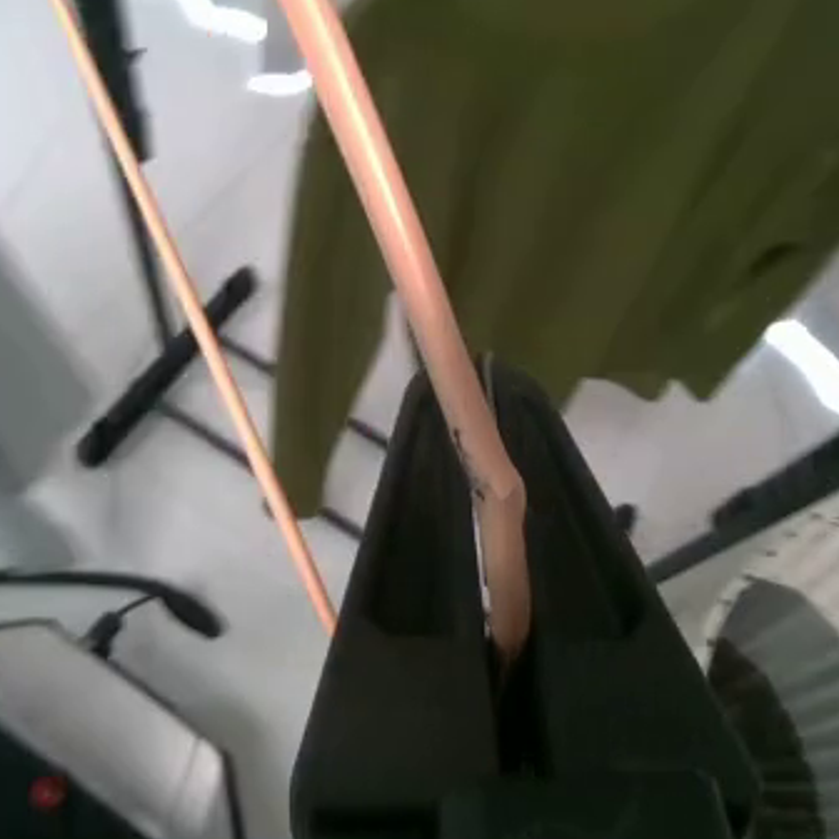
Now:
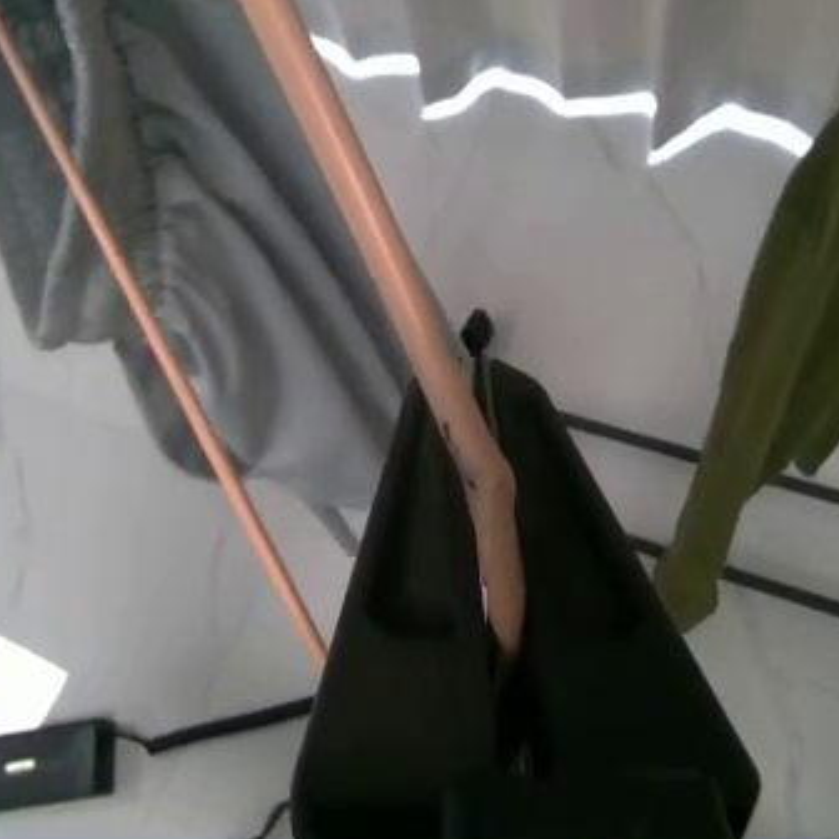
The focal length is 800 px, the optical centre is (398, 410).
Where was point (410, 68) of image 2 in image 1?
[255, 34]
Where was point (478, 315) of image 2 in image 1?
[243, 273]
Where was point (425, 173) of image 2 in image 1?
[241, 131]
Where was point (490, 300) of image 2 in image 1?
[255, 262]
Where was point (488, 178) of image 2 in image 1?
[296, 156]
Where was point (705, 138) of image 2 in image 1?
hidden
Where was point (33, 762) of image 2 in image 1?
out of view
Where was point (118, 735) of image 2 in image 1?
out of view
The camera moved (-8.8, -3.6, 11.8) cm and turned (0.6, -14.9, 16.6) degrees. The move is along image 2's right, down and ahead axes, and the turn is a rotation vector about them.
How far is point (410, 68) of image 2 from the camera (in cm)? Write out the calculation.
Match in image 1: (255, 34)
Lens distortion: small
Corrected for the turn = (255, 34) rotated by (-0.6, 14.9, -16.6) degrees = (365, 80)
Shift in x = 365 − 410 = -45 px
Pixels from centre = 365 − 398 = -33 px
Depth = (focal length × move right − pixels from centre × move ahead) / shift = (800 × (-8.8) − (-33) × 11.8) / (-45) = (-7040 − (-389.4)) / (-45) = -6650.6 / (-45) = 147.8 cm
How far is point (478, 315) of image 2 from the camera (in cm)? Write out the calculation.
Match in image 1: (243, 273)
Lens distortion: small
Corrected for the turn = (243, 273) rotated by (-0.6, 14.9, -16.6) degrees = (420, 304)
Shift in x = 420 − 478 = -58 px
Pixels from centre = 420 − 398 = 22 px
Depth = (focal length × move right − pixels from centre × move ahead) / shift = (800 × (-8.8) − 22 × 11.8) / (-58) = (-7040 − 259.6) / (-58) = -7299.6 / (-58) = 125.9 cm
